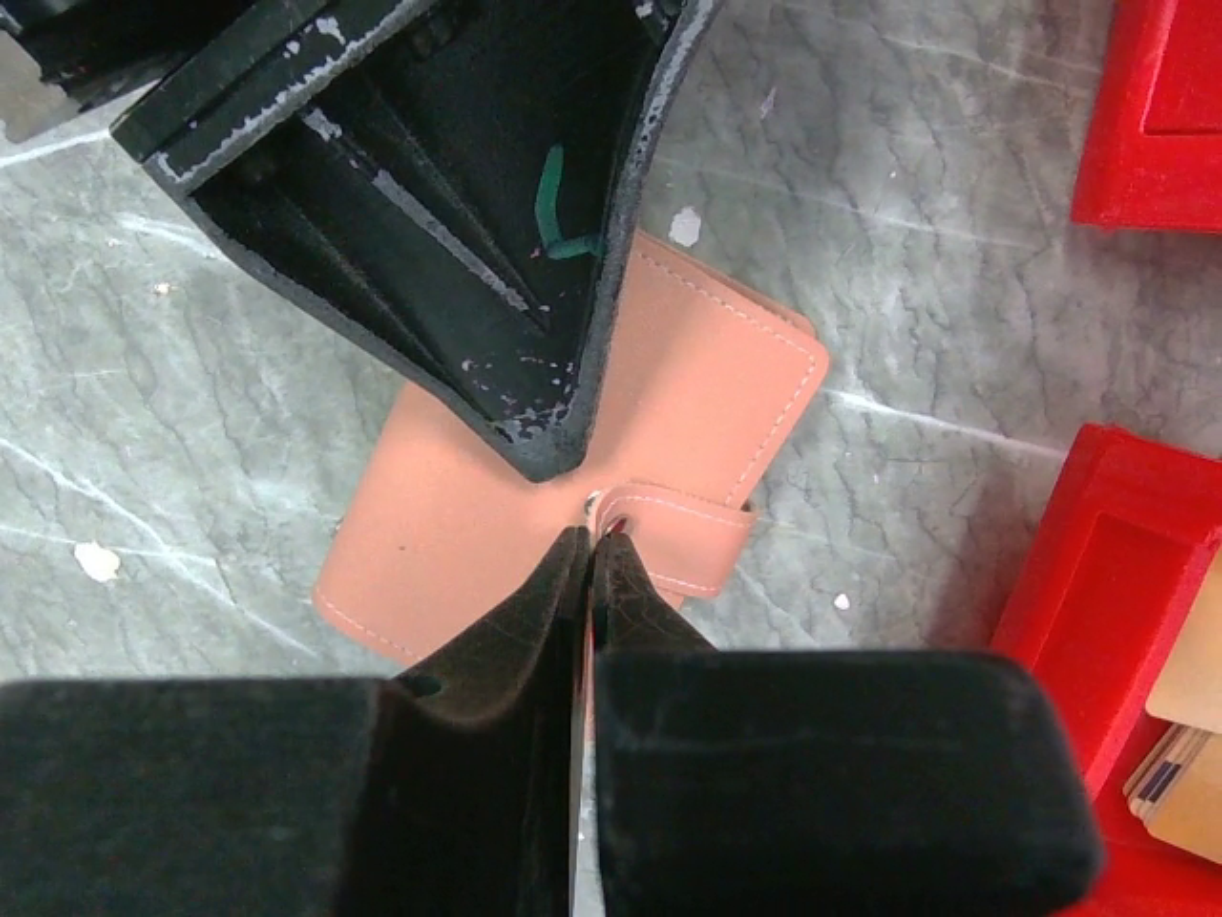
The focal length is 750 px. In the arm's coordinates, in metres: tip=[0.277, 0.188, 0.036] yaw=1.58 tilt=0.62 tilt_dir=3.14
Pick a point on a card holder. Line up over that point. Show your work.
Card holder: at (715, 371)
Going straight down, the gripper lands at: (610, 524)
Error right in the image ≈ 0.020 m
Error up in the image ≈ 0.032 m
Image right, in the arm's axes = (cos(yaw), sin(yaw)) = (cos(1.58), sin(1.58)) = (-0.009, 1.000)
Image up, in the arm's axes = (-sin(yaw), cos(yaw)) = (-1.000, -0.009)
Move = error right · image right + error up · image up = 0.020 · (-0.009, 1.000) + 0.032 · (-1.000, -0.009) = (-0.032, 0.020) m
Goal = tip + move = (0.277, 0.188) + (-0.032, 0.020) = (0.245, 0.208) m
Length of the move = √((-0.032)² + 0.020²) = 0.038 m
Lined up before the move (within 0.02 m)? 0.038 ≥ 0.02, so no
